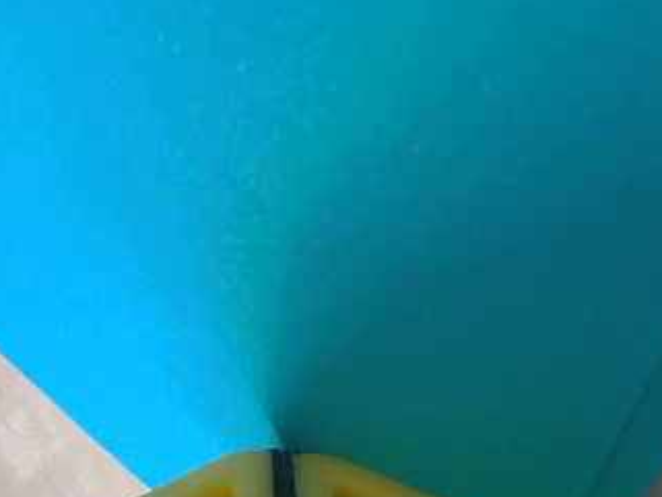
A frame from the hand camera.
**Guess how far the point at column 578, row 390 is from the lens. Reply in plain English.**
I'd say 2.6 in.

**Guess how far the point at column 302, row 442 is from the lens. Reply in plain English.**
I'd say 3.6 in.

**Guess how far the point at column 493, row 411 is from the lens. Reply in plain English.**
I'd say 2.8 in.

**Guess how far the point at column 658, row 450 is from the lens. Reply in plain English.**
I'd say 2.5 in.

